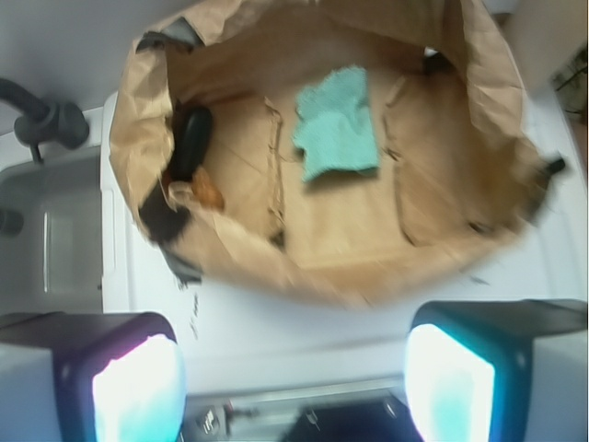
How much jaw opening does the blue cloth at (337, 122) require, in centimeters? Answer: 6.8
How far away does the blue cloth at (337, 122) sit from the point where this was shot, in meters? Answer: 0.258
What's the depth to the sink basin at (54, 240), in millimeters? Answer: 296
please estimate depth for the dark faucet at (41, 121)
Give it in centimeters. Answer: 26.9
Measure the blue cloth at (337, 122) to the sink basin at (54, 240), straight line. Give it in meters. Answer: 0.299
